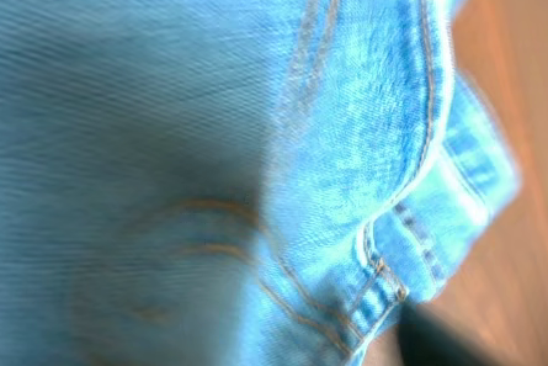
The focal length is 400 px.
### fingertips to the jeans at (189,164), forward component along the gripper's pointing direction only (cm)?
9.3 cm.

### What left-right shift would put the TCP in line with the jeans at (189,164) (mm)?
My estimate is 31 mm left.

